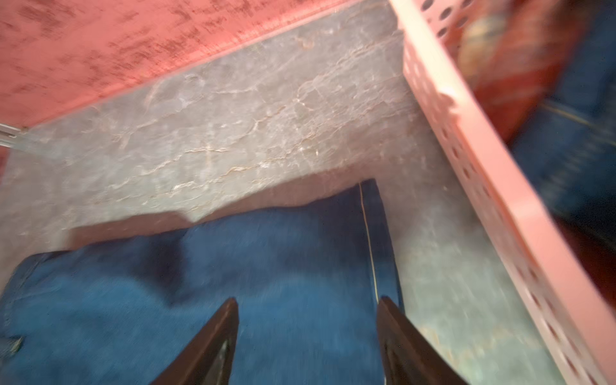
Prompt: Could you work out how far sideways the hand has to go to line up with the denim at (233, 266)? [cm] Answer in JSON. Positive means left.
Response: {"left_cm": 5.7}

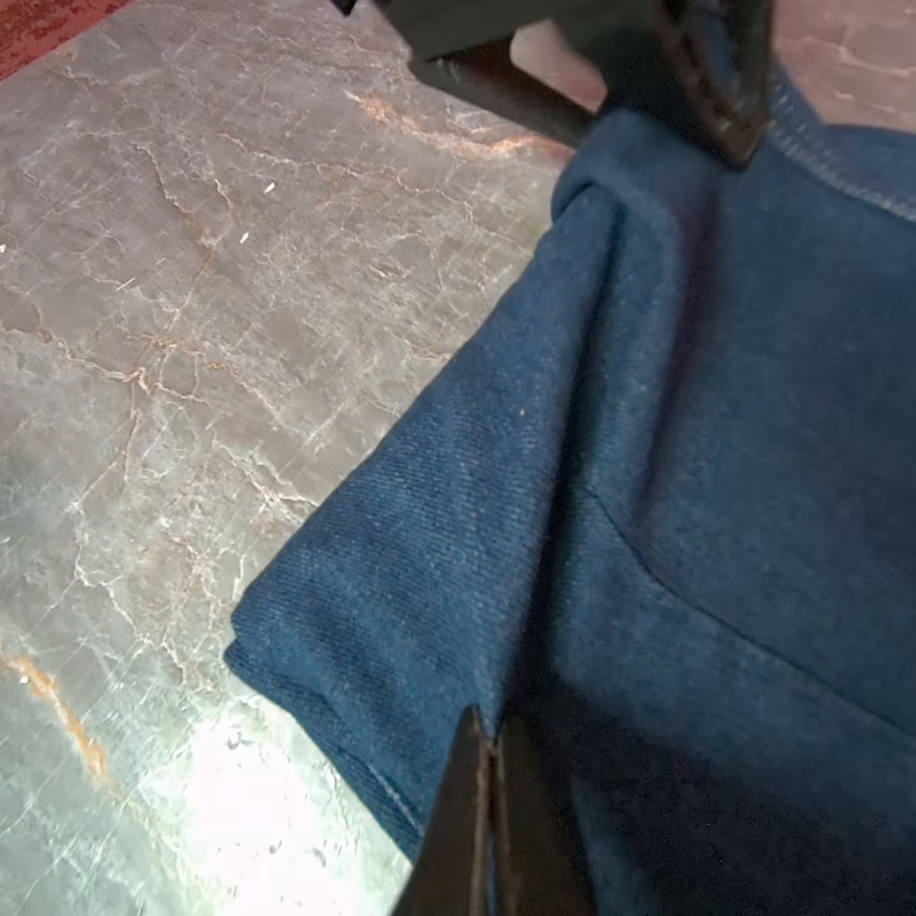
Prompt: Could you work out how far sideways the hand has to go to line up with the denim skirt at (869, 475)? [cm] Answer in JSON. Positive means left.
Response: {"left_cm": -9.1}

